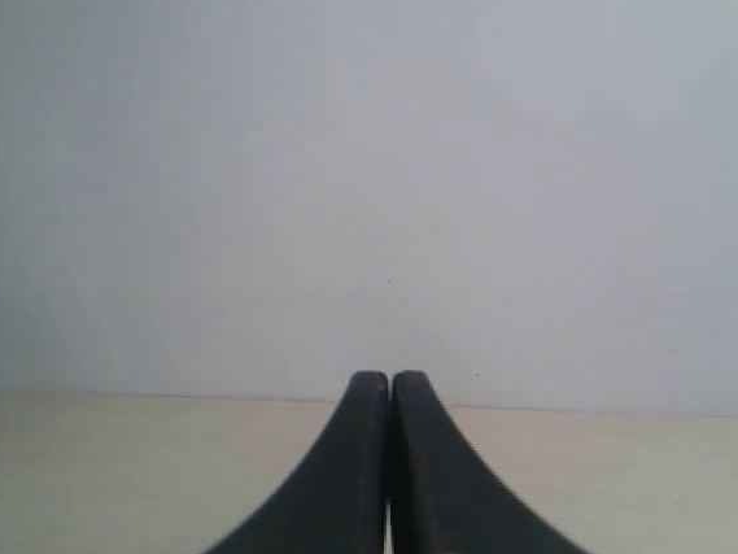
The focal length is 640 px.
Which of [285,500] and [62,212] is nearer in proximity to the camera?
[285,500]

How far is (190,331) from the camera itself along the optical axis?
2.621 feet

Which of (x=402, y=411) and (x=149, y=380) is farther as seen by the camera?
(x=149, y=380)

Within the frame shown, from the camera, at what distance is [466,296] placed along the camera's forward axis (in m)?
0.680

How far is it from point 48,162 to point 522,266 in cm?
54.9

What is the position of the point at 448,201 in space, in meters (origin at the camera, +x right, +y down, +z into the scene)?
(0.080, -0.076, 0.642)

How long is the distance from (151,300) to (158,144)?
0.652 feet

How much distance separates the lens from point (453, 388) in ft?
2.403

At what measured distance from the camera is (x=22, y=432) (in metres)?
0.816

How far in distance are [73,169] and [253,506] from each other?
428mm

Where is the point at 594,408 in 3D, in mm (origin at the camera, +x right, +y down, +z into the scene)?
(243, 141, 696)

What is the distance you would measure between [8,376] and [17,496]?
0.264m

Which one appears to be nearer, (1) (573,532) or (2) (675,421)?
(1) (573,532)

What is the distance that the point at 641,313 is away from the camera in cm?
63.7

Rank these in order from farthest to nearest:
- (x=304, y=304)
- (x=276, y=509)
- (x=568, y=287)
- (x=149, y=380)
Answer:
1. (x=149, y=380)
2. (x=304, y=304)
3. (x=568, y=287)
4. (x=276, y=509)

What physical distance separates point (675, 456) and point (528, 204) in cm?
27.7

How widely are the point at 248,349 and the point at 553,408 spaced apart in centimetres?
36.2

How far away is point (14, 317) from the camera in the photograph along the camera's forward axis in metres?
0.861

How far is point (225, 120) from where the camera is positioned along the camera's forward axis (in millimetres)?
672

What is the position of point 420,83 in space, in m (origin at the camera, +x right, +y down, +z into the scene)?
(0.050, -0.185, 0.601)

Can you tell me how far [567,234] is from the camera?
2.045 ft

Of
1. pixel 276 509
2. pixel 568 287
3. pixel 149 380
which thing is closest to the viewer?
pixel 276 509

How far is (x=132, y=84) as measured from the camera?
0.683 metres
